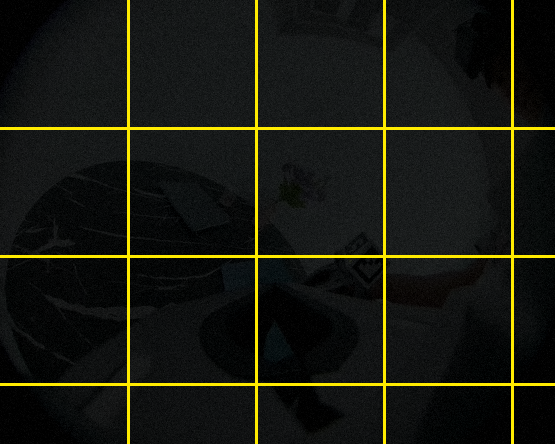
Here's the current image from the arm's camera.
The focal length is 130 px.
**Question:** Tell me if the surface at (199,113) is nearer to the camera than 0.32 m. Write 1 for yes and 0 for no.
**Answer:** 0

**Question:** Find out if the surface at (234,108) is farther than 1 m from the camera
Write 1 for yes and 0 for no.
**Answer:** 0

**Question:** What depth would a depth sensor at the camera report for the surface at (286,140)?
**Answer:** around 0.552 m

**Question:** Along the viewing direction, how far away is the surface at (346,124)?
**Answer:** around 0.491 m

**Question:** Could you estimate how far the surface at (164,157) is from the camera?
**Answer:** around 0.456 m

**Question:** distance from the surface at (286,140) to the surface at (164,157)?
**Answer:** around 0.572 m

